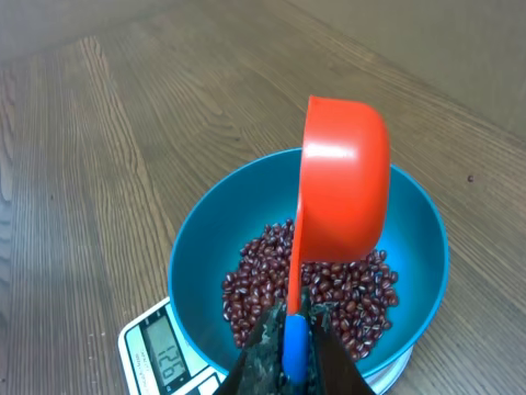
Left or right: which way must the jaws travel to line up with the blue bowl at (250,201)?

left

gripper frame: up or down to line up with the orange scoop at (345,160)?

up

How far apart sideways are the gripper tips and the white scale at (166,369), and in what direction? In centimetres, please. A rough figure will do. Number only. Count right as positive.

-10

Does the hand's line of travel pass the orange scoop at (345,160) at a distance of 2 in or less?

Yes.

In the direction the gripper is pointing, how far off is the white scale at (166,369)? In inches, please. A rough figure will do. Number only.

4

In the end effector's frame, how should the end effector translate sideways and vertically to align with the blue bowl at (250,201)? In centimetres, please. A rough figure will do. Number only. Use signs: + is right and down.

[-4, 5]

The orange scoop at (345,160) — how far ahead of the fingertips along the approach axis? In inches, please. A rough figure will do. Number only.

1

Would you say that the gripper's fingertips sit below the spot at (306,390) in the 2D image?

No.

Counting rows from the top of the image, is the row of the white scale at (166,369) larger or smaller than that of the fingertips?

Larger.

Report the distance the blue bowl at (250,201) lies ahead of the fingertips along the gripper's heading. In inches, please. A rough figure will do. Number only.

7

